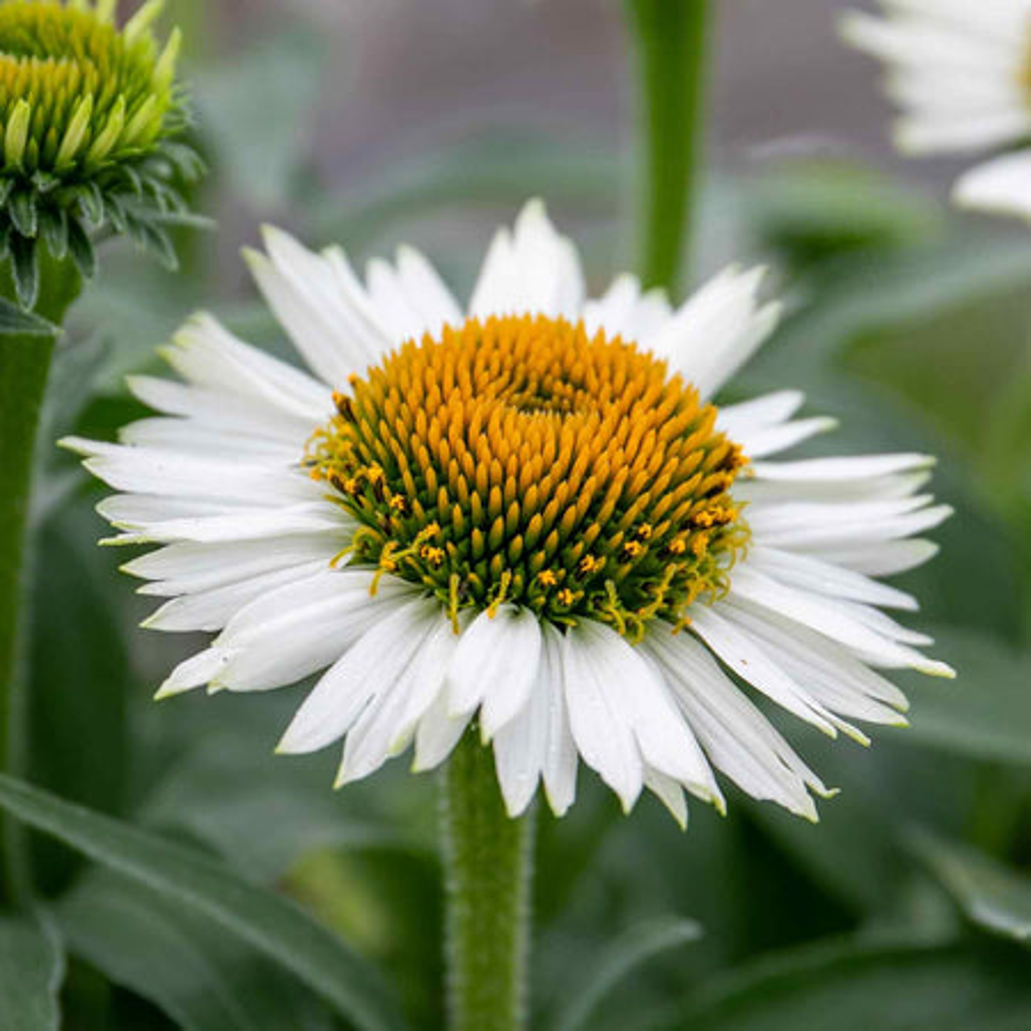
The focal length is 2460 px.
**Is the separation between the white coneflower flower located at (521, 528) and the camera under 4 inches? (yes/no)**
no

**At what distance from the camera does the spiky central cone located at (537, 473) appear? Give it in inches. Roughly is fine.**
9 inches

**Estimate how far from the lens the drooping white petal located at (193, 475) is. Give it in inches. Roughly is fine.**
9 inches

